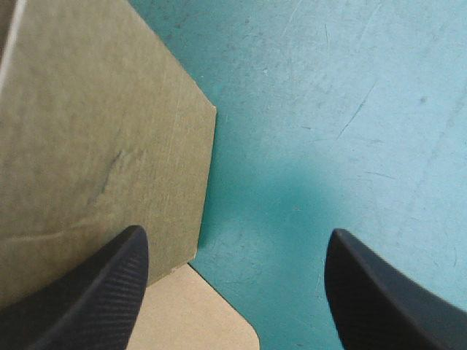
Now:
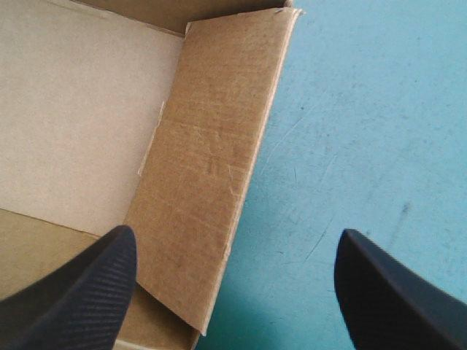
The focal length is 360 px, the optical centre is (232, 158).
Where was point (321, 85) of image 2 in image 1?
out of view
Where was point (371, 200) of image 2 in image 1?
[428, 59]
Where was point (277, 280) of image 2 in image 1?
[303, 160]
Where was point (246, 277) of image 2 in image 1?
[266, 157]
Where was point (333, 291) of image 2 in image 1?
[374, 173]
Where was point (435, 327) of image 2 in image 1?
on the gripper
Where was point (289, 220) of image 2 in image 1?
[318, 89]
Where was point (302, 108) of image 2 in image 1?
out of view
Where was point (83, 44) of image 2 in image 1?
out of view
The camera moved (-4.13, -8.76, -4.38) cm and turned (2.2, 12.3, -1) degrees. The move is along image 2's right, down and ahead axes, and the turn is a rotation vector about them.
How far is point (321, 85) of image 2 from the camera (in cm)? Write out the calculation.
Match in image 1: out of view, so can't triangulate
Depth ≈ 30.2 cm
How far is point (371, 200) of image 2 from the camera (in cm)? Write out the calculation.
Match in image 1: (428, 59)
Lens distortion: small
With the camera's turn undone = (428, 59) rotated by (-2.2, -12.3, 1) degrees = (337, 84)
Parallax in y = 84 - 200 = -116 px
Pixels from centre = 84 - 158 = -74 px
Depth = (focal length * move down - pixels from centre * move ahead) / parallax = (360 * (-8.76) - (-74) * (-4.38)) / (-116) = (-3153.6 - 324.12) / (-116) = -3477.72 / (-116) = 30.0 cm
